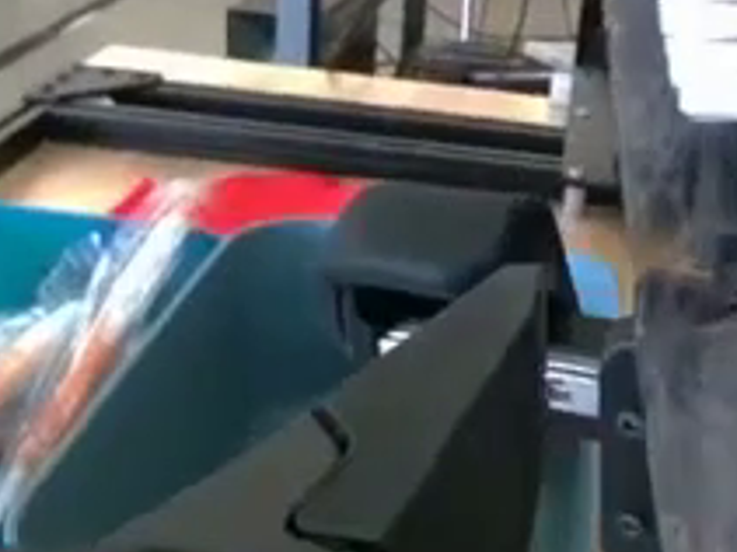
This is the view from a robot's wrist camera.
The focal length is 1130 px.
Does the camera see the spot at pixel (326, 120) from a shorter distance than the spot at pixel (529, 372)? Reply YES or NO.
NO
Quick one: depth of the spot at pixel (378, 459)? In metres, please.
0.072 meters
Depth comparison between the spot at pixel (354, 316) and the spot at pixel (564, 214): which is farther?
The spot at pixel (564, 214)
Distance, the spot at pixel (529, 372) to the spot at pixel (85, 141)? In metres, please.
0.639 meters
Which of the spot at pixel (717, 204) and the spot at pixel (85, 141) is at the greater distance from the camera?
The spot at pixel (85, 141)
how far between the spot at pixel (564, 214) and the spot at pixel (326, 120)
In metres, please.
0.176 meters
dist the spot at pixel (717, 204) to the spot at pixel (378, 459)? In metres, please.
0.042 meters
